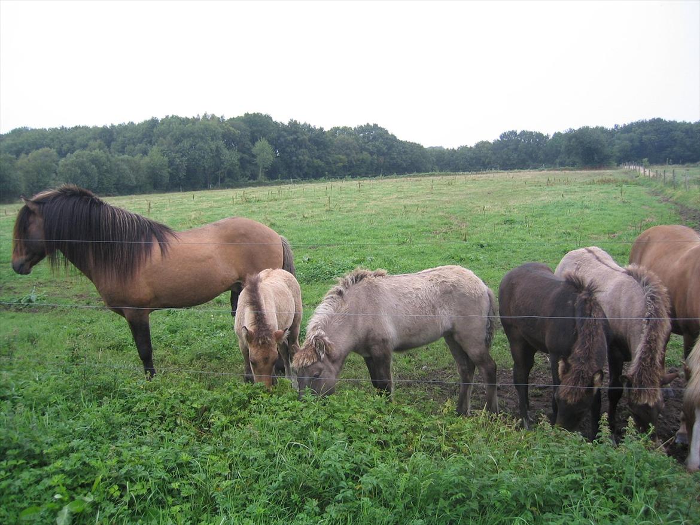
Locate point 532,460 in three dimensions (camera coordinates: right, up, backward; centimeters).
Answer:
(134, -145, -330)

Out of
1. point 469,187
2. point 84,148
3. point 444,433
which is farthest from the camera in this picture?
point 469,187

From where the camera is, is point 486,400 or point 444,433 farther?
point 486,400

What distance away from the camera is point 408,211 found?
63.4 feet

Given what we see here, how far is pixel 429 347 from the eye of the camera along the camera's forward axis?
7.17 metres

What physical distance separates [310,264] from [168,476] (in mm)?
8288

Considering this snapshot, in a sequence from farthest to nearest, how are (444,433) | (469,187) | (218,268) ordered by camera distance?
1. (469,187)
2. (218,268)
3. (444,433)

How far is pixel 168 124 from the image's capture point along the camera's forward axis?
27891 mm

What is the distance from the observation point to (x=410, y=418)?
4059 millimetres

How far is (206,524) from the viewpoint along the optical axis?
9.18ft

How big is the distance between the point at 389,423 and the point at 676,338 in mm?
6160

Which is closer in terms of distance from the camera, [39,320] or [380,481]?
[380,481]

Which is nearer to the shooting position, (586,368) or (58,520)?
(58,520)

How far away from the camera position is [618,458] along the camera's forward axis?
10.6ft

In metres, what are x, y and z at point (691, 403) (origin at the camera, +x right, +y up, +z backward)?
(2.89, -1.20, -3.81)

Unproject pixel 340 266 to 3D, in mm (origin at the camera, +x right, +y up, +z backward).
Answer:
(-239, -109, -10945)

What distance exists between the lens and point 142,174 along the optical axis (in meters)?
21.8

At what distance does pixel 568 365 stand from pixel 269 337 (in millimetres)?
2998

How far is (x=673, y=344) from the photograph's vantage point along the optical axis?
278 inches

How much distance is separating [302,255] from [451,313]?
7.47 metres

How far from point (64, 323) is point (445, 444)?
7.78 m

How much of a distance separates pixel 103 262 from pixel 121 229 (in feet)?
1.62

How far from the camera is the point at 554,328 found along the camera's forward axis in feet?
15.4
